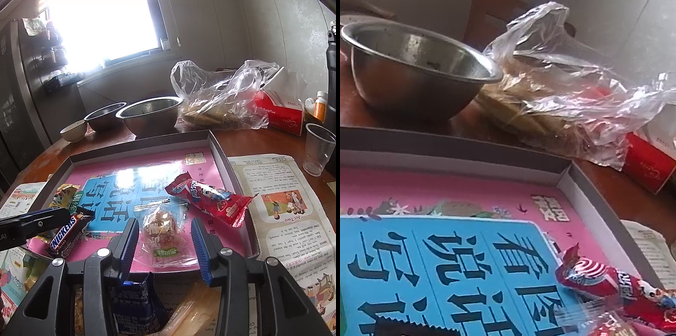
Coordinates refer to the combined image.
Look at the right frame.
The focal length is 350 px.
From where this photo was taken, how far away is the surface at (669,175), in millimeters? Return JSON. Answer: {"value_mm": 500}
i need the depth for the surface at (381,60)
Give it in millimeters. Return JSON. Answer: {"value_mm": 287}
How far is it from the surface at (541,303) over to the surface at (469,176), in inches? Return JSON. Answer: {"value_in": 4.8}
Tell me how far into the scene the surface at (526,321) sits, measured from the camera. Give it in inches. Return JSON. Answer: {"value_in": 7.6}
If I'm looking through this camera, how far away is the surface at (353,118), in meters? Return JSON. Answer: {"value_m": 0.314}
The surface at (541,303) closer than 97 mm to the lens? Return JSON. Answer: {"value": false}
